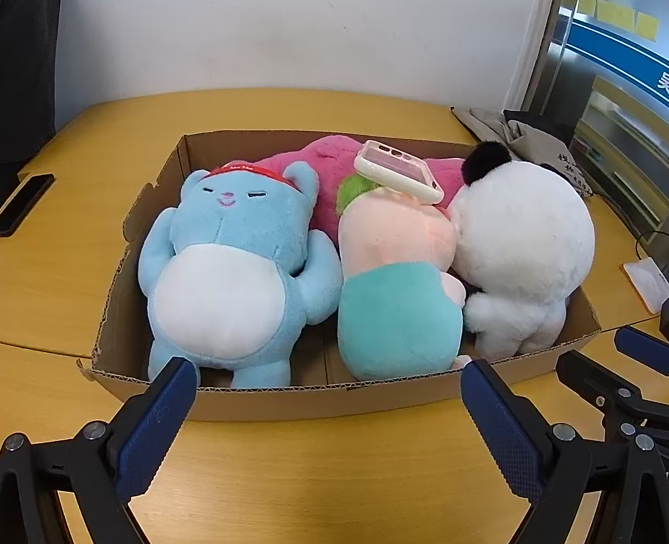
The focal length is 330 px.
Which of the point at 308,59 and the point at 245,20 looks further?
the point at 308,59

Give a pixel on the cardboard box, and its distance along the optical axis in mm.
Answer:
[160,195], 317 mm

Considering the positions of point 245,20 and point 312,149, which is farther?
point 245,20

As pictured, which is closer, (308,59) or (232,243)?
(232,243)

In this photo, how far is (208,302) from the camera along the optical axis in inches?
8.21

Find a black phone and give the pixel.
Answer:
[21,205]

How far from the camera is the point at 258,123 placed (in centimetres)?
61.4

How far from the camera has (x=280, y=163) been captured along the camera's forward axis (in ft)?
1.22

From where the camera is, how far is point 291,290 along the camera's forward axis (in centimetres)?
24.1

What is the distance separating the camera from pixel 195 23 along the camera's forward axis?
616 millimetres

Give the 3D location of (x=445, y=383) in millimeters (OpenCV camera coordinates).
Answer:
(81, 82, 224)

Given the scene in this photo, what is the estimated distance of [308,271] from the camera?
0.880 feet

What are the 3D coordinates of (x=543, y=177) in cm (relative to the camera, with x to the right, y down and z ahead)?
(17.7, -7.8, 23.2)

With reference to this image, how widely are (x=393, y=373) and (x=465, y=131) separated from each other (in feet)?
2.39

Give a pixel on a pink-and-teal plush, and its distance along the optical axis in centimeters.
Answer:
[397,291], 22.4 centimeters

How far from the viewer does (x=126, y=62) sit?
25.37 inches

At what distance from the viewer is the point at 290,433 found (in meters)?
0.24

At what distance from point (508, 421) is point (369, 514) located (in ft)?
0.64

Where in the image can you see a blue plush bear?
(231, 271)

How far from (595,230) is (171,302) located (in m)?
0.74

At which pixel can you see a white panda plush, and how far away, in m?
(521, 260), 0.225 m

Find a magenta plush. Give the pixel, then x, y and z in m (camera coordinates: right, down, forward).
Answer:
[328,163], at (-0.005, -0.107, 0.313)

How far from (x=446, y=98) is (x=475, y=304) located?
82.5 centimetres
